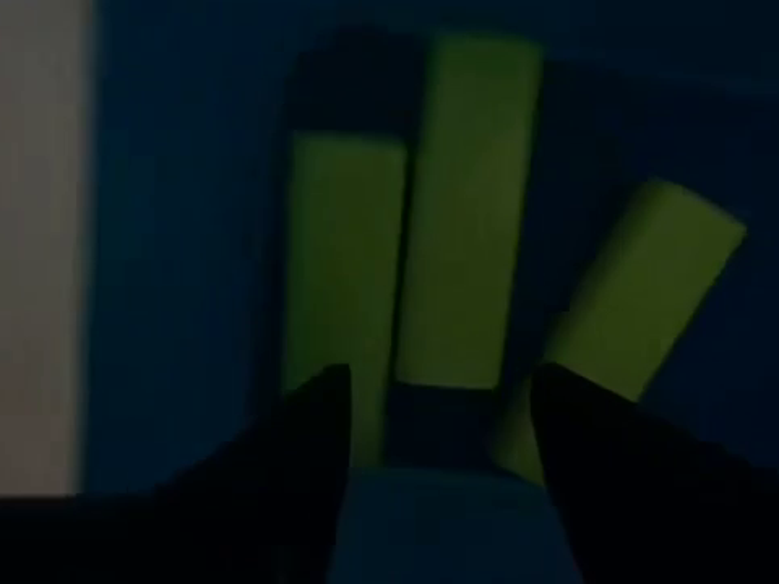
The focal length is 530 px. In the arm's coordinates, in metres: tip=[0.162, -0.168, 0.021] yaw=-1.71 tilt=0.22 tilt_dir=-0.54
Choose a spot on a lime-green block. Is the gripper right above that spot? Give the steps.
Lime-green block: pixel (674, 240)
Spot straight below the gripper: (431, 372)
Gap right in the picture ≈ 0.053 m
Gap up in the picture ≈ 0.031 m
Picture right, in the arm's axes = (cos(yaw), sin(yaw)) = (cos(-1.71), sin(-1.71)) = (-0.139, -0.990)
Picture up, in the arm's axes = (-sin(yaw), cos(yaw)) = (0.990, -0.139)
Move = gap right * picture right + gap up * picture up = 0.053 * (-0.139, -0.990) + 0.031 * (0.990, -0.139) = (0.023, -0.057) m
Goal = tip + move = (0.162, -0.168) + (0.023, -0.057) = (0.185, -0.225) m
Distance to move = sqrt(0.023^2 + (-0.057)^2) = 0.061 m
Lined up (within 0.02 m)? 0.061 >= 0.02, so no
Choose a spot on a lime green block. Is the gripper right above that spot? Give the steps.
Lime green block: pixel (482, 70)
Spot straight below the gripper: (431, 372)
Gap right in the picture ≈ 0.010 m
Gap up in the picture ≈ 0.066 m
Picture right, in the arm's axes = (cos(yaw), sin(yaw)) = (cos(-1.71), sin(-1.71)) = (-0.139, -0.990)
Picture up, in the arm's axes = (-sin(yaw), cos(yaw)) = (0.990, -0.139)
Move = gap right * picture right + gap up * picture up = 0.010 * (-0.139, -0.990) + 0.066 * (0.990, -0.139) = (0.064, -0.019) m
Goal = tip + move = (0.162, -0.168) + (0.064, -0.019) = (0.226, -0.187) m
Distance to move = sqrt(0.064^2 + (-0.019)^2) = 0.067 m
Lined up (within 0.02 m)? 0.067 >= 0.02, so no
